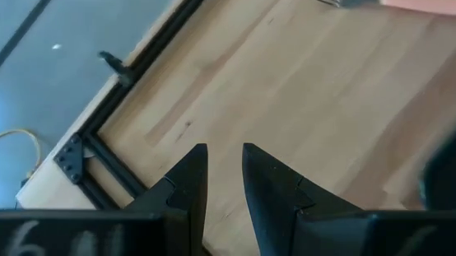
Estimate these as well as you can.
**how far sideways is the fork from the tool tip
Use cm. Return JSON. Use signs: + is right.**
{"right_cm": 30.2}

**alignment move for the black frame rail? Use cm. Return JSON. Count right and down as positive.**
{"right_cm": -22.5, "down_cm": 16.7}

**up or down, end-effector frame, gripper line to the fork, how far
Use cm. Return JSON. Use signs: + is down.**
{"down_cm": -6.5}

